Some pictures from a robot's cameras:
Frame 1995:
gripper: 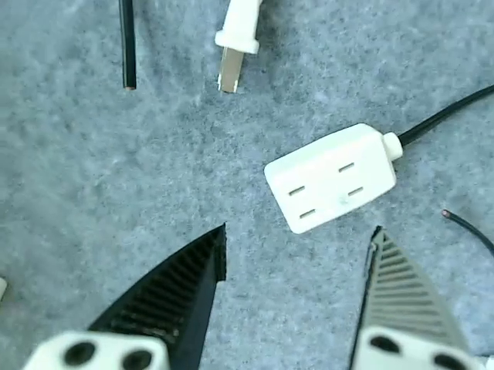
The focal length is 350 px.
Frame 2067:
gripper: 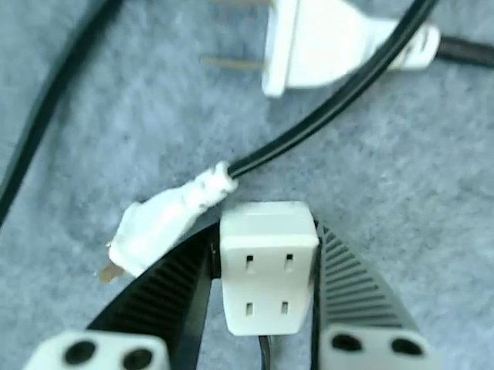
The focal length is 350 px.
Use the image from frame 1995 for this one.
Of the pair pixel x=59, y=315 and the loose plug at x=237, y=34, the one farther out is pixel x=59, y=315.
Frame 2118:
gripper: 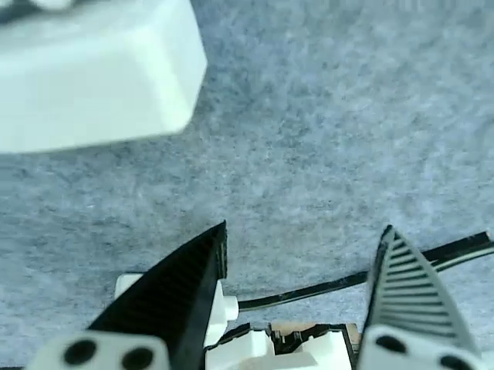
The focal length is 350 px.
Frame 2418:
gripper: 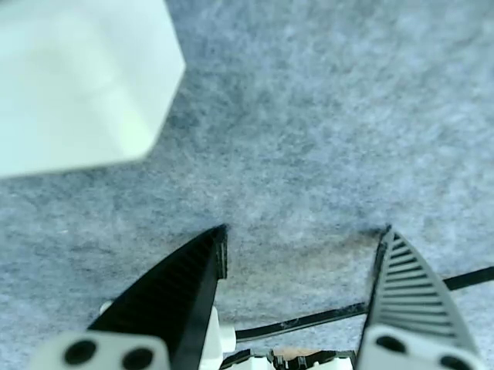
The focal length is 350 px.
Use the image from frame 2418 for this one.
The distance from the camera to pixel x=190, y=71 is 7.4 centimeters.
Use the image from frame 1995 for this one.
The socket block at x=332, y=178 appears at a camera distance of 14.0 centimeters.
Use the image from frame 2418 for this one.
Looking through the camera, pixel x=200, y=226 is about 11.4 centimeters away.
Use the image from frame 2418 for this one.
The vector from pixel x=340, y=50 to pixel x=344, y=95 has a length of 1.1 centimeters.
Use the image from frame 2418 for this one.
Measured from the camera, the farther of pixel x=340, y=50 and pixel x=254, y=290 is pixel x=254, y=290.
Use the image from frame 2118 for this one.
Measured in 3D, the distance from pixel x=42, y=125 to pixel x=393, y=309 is 8.7 centimeters.
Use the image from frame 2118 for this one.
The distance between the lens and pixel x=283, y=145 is 11.2 centimeters.
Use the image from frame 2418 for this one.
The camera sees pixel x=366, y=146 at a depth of 9.2 centimeters.
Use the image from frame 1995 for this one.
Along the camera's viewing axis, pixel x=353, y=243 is 17.9 centimeters out.
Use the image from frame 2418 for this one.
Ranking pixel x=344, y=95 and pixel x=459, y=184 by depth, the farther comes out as pixel x=459, y=184.
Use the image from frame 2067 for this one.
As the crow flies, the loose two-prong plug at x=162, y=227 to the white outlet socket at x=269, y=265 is 3.7 centimeters.
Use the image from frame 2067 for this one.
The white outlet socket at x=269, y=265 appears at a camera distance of 11.2 centimeters.
